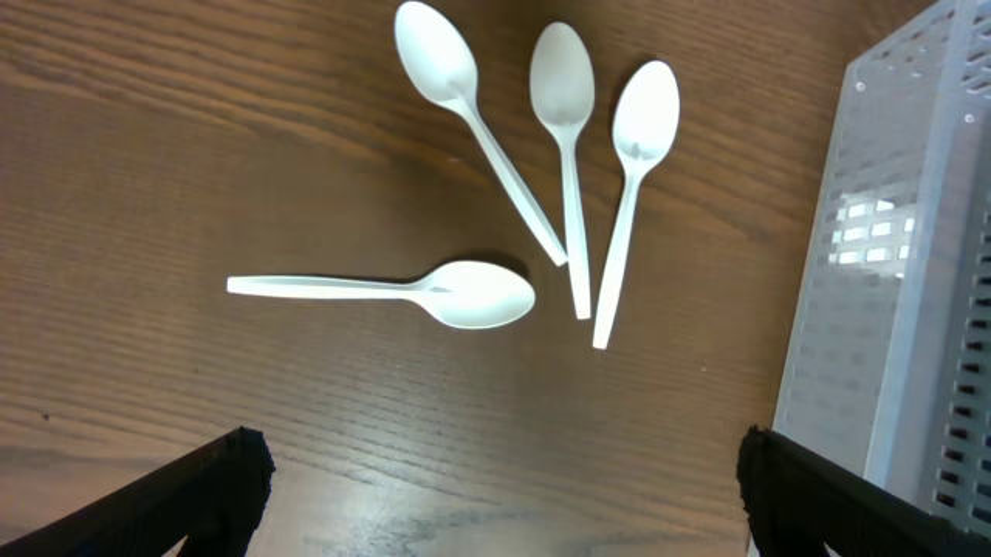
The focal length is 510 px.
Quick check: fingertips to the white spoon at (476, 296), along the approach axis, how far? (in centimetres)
About 17.8 centimetres.
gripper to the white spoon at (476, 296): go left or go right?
Looks like left.
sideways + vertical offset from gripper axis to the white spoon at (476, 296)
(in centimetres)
Shift 1.3 centimetres to the left and 6.1 centimetres down.
